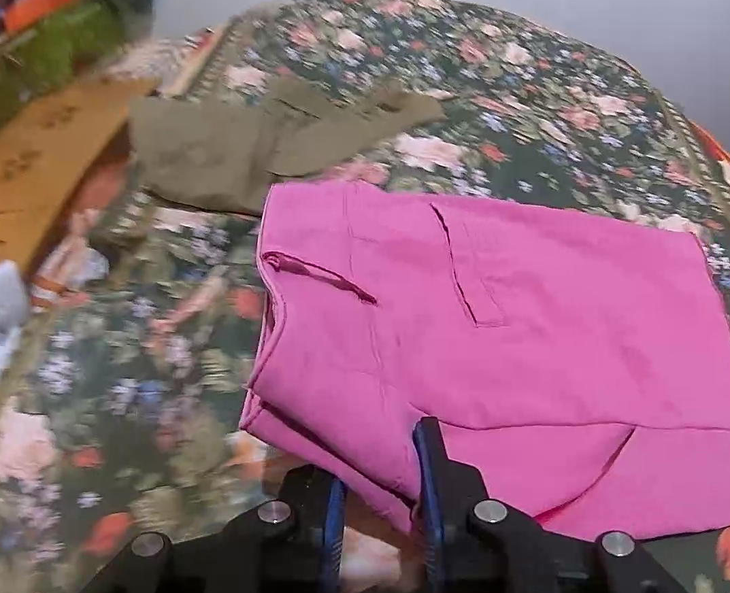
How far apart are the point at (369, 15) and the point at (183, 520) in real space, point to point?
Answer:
~28.2 inches.
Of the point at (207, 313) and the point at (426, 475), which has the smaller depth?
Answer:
The point at (426, 475).
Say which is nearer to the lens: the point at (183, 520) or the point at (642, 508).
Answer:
The point at (642, 508).
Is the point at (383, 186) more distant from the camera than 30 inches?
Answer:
No.
